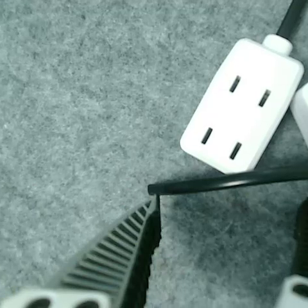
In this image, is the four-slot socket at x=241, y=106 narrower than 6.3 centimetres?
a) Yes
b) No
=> a) Yes
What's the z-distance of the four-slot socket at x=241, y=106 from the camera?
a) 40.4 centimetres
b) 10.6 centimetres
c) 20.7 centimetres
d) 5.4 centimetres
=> b) 10.6 centimetres
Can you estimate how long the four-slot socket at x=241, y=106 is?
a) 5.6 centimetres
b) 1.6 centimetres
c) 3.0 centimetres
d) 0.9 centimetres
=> a) 5.6 centimetres
